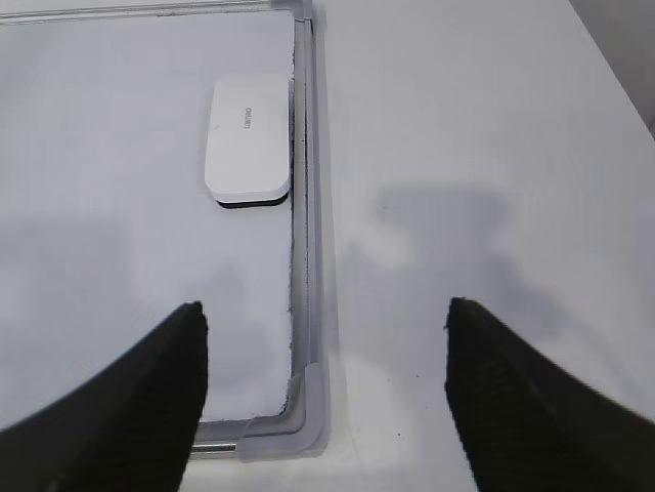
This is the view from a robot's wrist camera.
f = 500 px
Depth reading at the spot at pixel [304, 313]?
About 0.326m.

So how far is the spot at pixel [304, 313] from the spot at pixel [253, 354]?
About 0.041m.

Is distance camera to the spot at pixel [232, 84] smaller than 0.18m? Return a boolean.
False

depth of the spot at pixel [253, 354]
About 0.314m.

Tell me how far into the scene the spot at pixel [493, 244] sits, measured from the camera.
About 0.363m.

